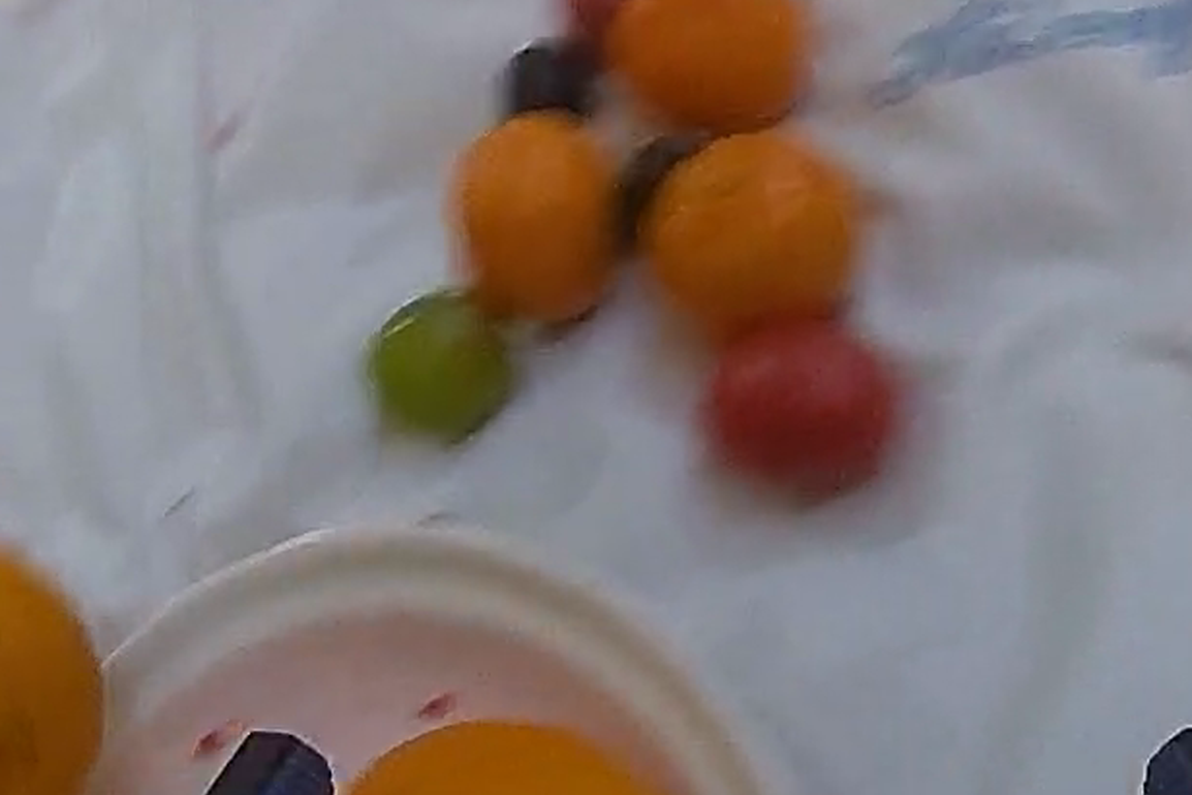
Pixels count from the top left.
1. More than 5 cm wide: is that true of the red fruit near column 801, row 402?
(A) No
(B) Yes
(A)
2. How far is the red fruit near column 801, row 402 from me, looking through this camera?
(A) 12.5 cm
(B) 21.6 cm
(B)
